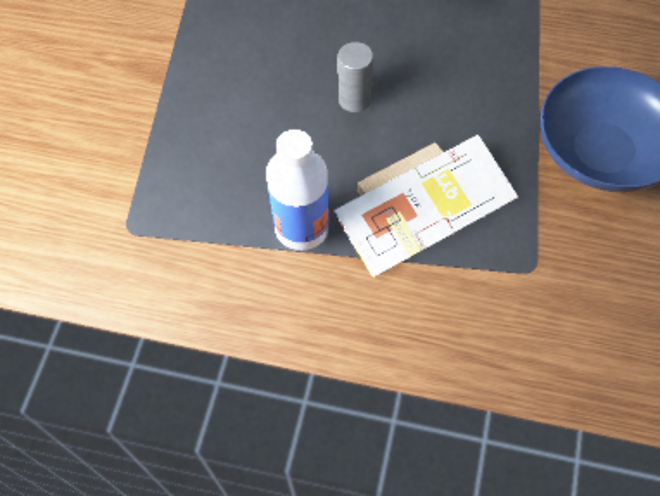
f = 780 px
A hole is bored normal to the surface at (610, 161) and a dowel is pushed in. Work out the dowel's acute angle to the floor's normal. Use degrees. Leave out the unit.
0

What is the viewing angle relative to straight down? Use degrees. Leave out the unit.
29

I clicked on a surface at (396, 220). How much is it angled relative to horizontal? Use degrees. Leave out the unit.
14

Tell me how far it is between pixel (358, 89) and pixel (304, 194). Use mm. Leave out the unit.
186

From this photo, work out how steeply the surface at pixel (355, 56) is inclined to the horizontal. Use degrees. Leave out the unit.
0

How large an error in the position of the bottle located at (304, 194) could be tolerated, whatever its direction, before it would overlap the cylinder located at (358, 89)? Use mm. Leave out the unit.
126

